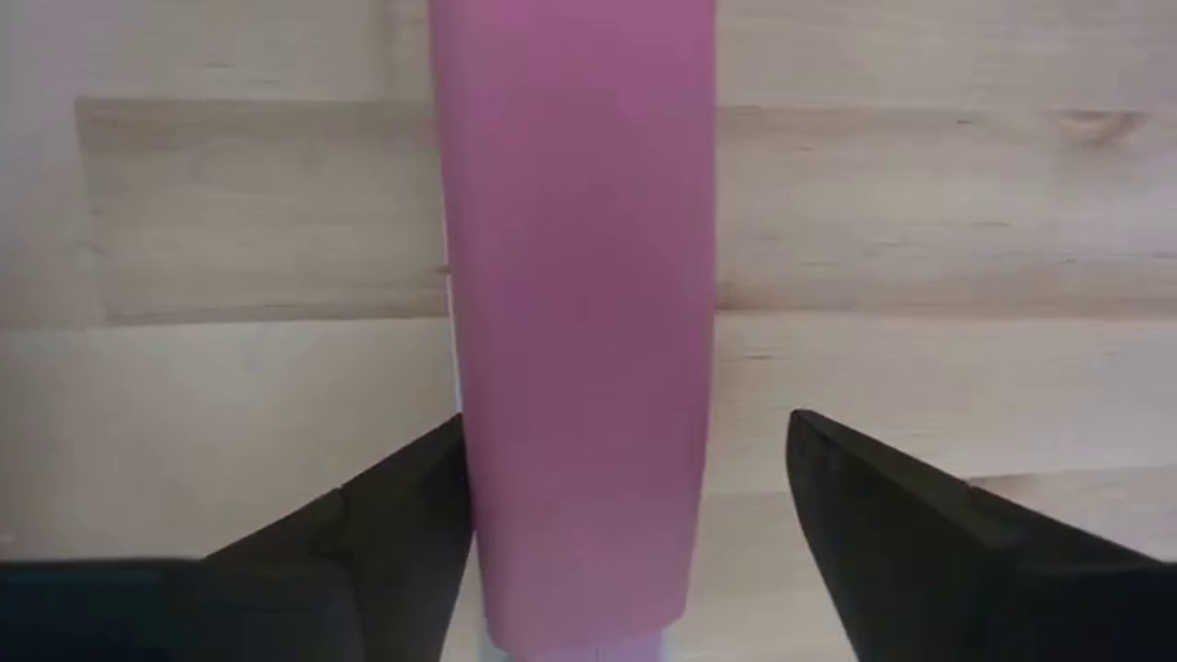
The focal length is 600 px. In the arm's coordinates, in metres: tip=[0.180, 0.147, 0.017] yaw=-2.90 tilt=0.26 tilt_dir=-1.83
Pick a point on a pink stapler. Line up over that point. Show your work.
Pink stapler: at (574, 331)
Where the gripper would land: (641, 436)
Error right in the picture ≈ -0.016 m
Error up in the picture ≈ 0.023 m
Picture right, in the arm's axes = (cos(yaw), sin(yaw)) = (cos(-2.90), sin(-2.90)) = (-0.971, -0.239)
Picture up, in the arm's axes = (-sin(yaw), cos(yaw)) = (0.239, -0.971)
Move = error right × picture right + error up × picture up = -0.016 × (-0.971, -0.239) + 0.023 × (0.239, -0.971) = (0.021, -0.019) m
Target = tip + move = (0.180, 0.147) + (0.021, -0.019) = (0.201, 0.128) m
Distance to move = √(0.021² + (-0.019)²) = 0.028 m
Lined up already (within 0.02 m)? 0.028 ≥ 0.02, so no
